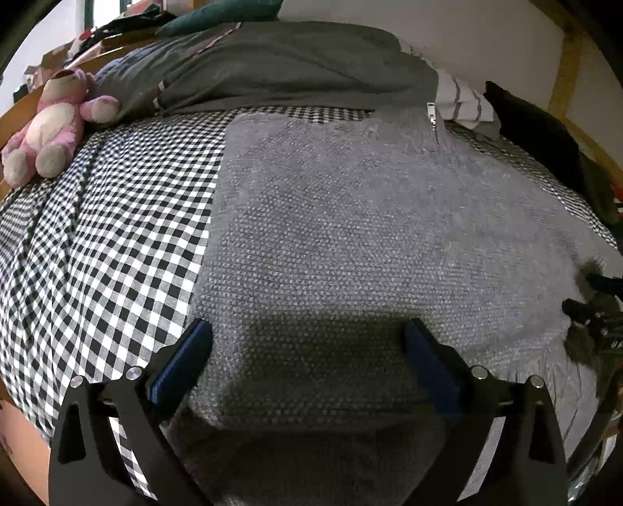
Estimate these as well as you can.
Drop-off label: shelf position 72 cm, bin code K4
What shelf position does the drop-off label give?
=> 72 cm
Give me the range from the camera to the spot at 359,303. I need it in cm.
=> 12.2 cm
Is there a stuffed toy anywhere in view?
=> Yes, at the upper left.
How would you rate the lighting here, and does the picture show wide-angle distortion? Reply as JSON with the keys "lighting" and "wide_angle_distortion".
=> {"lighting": "soft, with shadows near the gripper", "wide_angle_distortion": true}
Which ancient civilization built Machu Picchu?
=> The Inca
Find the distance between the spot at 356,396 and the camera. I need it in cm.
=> 9.4 cm
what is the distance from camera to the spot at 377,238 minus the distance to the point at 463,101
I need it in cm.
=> -20.9 cm
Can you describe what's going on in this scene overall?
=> A grey textured garment with a zipper is spread out on a bed with a black-and-white checked cover. A pink stuffed toy sits at the left, and darker fabric lies along the far side. Two black gripper fingers reach in from the bottom of the view.
